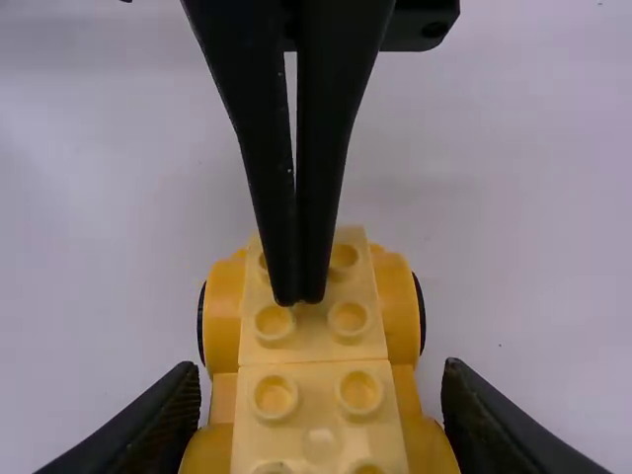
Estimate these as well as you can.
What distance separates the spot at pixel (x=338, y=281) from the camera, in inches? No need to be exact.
3 in

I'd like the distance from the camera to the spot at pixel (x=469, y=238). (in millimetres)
150 mm

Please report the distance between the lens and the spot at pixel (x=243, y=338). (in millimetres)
79 mm

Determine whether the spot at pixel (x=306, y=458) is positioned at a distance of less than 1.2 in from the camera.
nope

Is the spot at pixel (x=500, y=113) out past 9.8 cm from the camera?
yep

